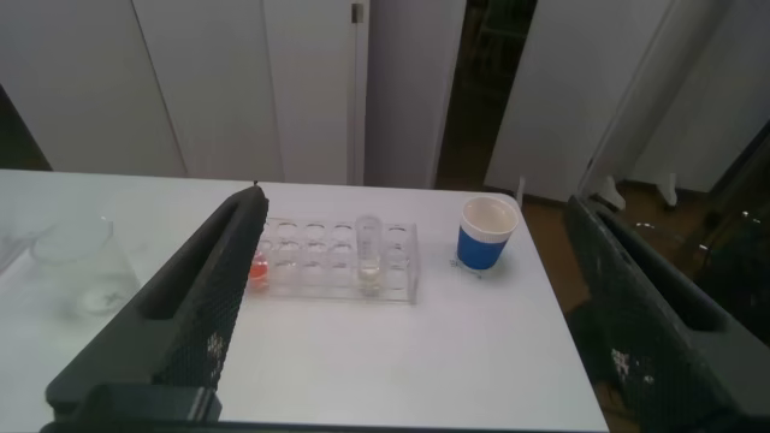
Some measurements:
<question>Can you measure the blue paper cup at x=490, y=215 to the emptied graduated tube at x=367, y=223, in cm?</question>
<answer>18.2 cm</answer>
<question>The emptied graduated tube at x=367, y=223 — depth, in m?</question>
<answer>0.454 m</answer>
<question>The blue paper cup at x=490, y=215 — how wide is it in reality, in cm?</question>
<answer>6.4 cm</answer>
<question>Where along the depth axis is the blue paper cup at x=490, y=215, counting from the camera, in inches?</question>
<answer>21.0 in</answer>
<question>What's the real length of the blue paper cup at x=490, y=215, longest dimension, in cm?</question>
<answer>10.0 cm</answer>
